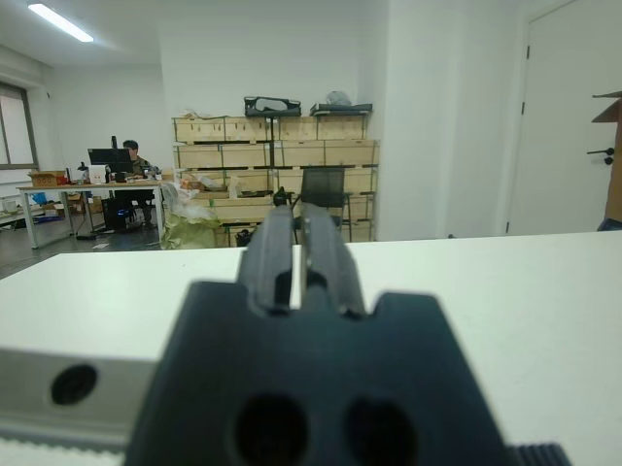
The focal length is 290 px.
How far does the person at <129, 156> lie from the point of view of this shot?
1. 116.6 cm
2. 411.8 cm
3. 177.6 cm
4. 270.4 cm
4.
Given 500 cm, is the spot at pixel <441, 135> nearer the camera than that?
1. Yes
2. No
1.
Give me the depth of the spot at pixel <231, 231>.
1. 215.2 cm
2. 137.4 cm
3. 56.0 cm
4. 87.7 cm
1.
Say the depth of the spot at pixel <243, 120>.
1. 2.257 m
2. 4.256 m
1.
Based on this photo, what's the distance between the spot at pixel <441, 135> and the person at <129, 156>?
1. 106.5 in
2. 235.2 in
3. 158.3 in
1.
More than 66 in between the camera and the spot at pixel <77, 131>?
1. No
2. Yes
2.
